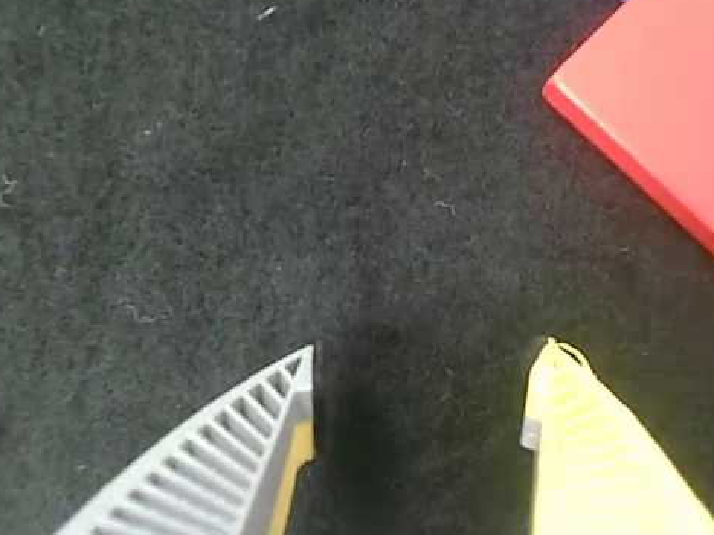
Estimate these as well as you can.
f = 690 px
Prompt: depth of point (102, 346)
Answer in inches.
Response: 5.4 in or so.

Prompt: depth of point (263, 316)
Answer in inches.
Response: 5.4 in or so.

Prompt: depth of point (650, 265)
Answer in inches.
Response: 5.3 in or so.

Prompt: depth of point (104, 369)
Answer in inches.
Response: 5.4 in or so.

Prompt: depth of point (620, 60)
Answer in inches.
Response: 5.1 in or so.

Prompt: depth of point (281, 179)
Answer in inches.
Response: 5.4 in or so.

